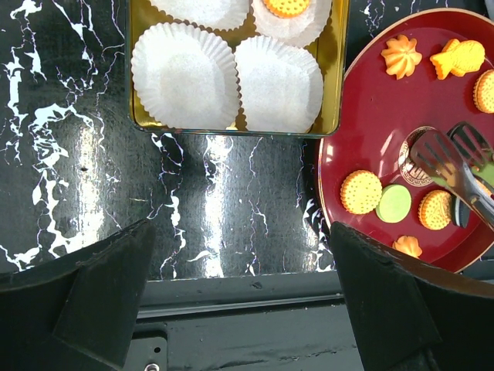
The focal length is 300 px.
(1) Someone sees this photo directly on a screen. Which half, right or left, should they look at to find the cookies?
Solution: right
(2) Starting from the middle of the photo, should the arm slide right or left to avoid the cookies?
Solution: left
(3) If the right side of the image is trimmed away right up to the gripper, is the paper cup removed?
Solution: yes
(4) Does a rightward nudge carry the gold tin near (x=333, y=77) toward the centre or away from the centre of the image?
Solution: away from the centre
